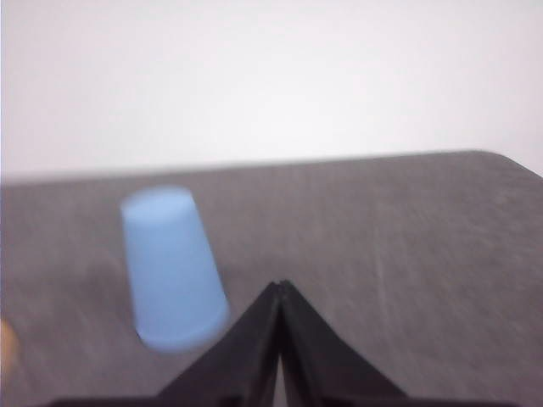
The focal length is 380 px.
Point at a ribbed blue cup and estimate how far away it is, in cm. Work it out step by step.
Position in the image: (180, 303)
Opposite edges: (129, 273), (214, 262)
Span in the image = √((214 - 129)² + (273 - 262)²) = 86 px
True span ≈ 7.0 cm
Depth = focal length × true span / span in the image = 380 × 7.0 / 86 = 30.9 cm
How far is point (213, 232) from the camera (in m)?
0.477
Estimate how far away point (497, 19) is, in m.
0.642
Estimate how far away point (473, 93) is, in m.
0.696
